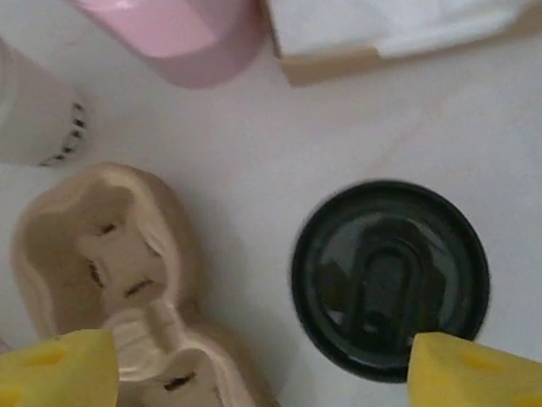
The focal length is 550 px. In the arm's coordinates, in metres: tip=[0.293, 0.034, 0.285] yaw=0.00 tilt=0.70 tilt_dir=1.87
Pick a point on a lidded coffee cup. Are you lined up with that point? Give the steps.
Lidded coffee cup: pixel (389, 277)
Spot straight below the gripper: (345, 305)
Gap right in the image ≈ 0.019 m
Gap up in the image ≈ 0.012 m
Image right, in the arm's axes = (cos(yaw), sin(yaw)) = (cos(0.00), sin(0.00)) = (1.000, 0.000)
Image up, in the arm's axes = (-sin(yaw), cos(yaw)) = (0.000, 1.000)
Move = gap right × image right + gap up × image up = 0.019 × (1.000, 0.000) + 0.012 × (0.000, 1.000) = (0.019, 0.012) m
Target = tip + move = (0.293, 0.034) + (0.019, 0.012) = (0.312, 0.046) m
Length of the move = √(0.019² + 0.012²) = 0.022 m
Lined up (within 0.02 m)? 0.022 ≥ 0.02, so no
